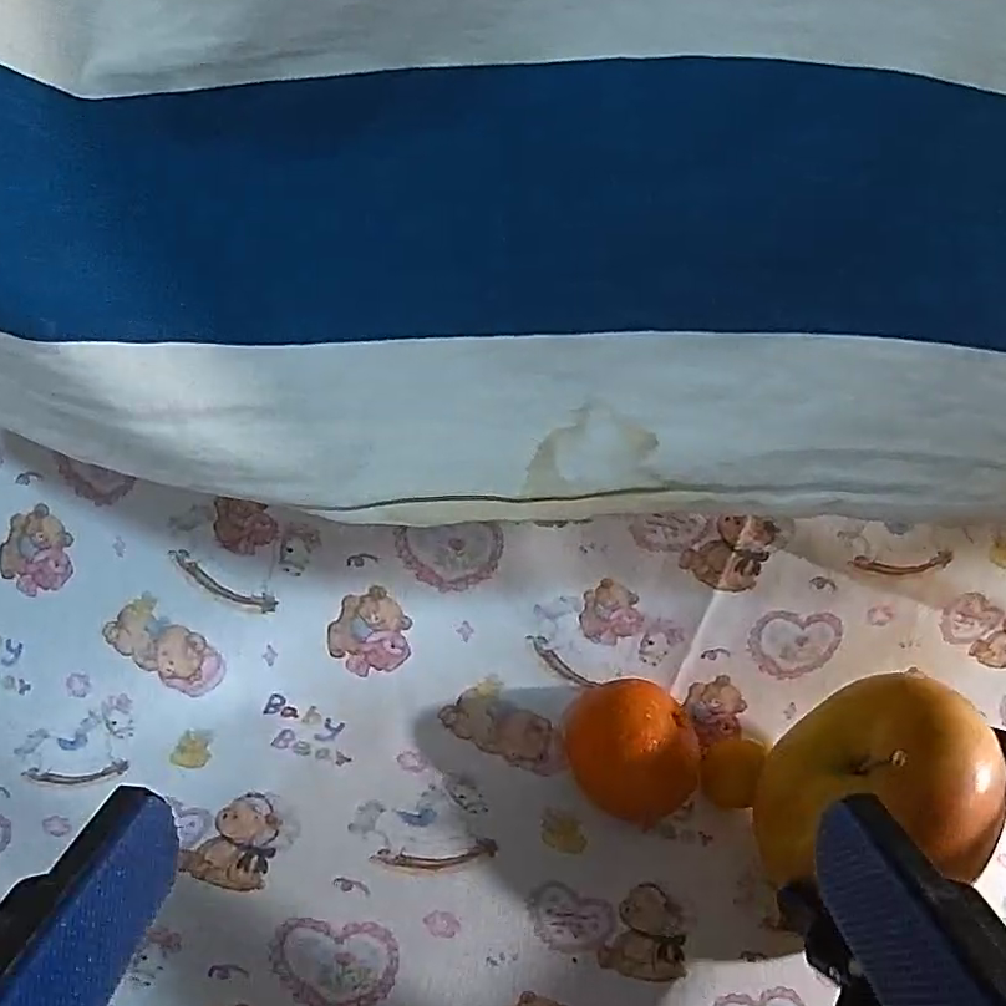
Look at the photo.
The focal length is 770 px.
the orange at 629,740 camera range ... 9.5 inches
the apple camera range ... 7.9 inches
the orange at 629,740 physical width ... 1.7 inches
